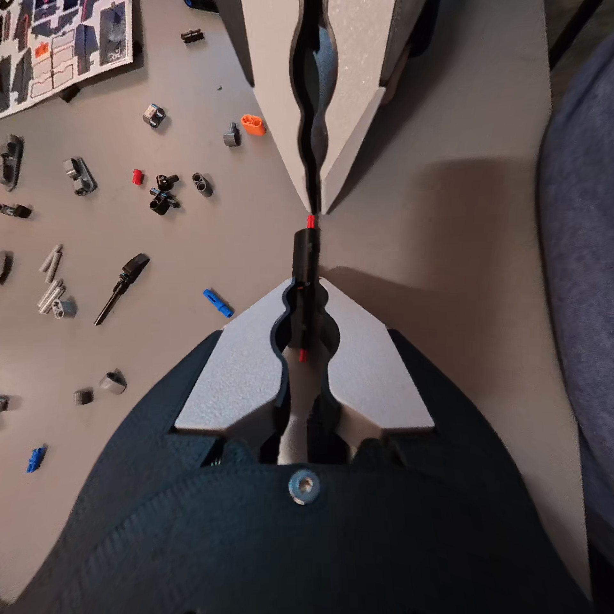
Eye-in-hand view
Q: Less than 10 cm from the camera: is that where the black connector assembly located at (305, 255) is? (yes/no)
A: No.
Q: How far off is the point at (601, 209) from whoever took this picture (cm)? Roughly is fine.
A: 10 cm.
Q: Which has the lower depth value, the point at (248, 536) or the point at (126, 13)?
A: The point at (248, 536).
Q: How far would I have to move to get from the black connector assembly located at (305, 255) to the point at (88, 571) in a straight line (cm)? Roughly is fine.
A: 14 cm.
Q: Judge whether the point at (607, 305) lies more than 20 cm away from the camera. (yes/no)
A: No.
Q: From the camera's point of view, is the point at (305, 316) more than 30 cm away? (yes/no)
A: No.
